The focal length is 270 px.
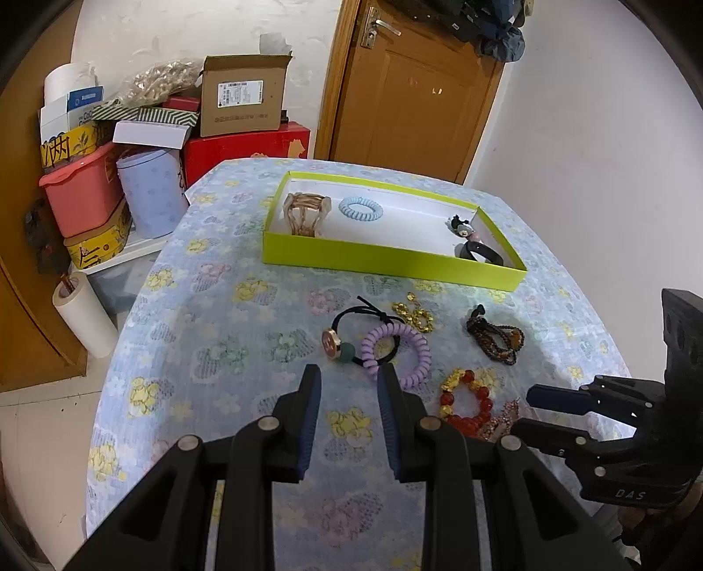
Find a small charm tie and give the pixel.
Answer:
(461,226)

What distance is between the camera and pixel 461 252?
11.44 inches

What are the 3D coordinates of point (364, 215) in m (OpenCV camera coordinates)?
(0.020, -0.102, 0.309)

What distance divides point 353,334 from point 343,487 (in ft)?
0.355

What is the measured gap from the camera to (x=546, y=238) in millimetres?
1040

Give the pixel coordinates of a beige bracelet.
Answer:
(306,213)

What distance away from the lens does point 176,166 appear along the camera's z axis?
1.837 ft

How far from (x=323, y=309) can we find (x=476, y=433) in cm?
14.5

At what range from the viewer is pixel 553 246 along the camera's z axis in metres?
1.009

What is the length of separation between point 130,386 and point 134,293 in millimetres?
778

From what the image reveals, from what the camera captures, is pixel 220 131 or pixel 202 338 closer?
pixel 202 338

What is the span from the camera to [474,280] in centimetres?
25.9

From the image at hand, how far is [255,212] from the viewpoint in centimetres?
29.1

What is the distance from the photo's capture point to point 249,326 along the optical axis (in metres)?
0.186

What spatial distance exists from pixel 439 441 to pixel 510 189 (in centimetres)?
153.4

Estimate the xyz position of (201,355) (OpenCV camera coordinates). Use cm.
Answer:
(-9.9, 3.7, 16.1)

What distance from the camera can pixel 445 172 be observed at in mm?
1279

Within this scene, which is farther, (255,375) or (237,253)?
(237,253)

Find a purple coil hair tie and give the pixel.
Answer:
(397, 352)

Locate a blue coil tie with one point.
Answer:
(360, 210)

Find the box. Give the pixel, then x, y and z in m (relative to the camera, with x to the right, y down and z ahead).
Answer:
(386,260), at (0.034, -0.036, 0.237)

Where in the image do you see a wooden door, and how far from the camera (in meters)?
(408, 88), 0.829 meters

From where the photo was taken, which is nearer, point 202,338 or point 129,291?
point 202,338
